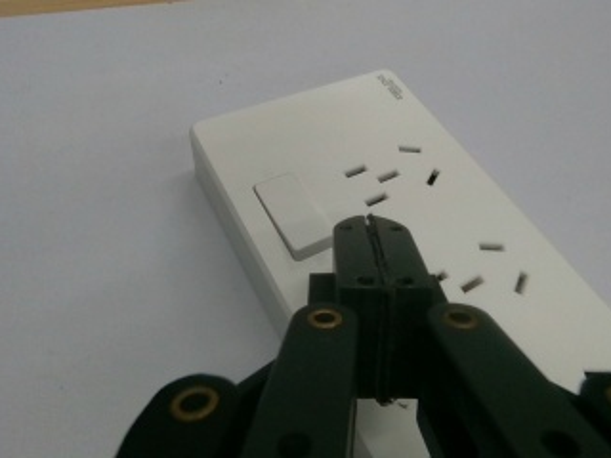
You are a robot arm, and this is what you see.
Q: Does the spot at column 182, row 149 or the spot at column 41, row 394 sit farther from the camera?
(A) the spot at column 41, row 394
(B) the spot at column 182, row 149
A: (B) the spot at column 182, row 149
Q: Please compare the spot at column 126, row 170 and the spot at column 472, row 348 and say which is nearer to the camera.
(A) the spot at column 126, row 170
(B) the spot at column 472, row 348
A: (B) the spot at column 472, row 348
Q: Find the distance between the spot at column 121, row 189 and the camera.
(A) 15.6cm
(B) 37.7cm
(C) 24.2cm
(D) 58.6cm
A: (A) 15.6cm
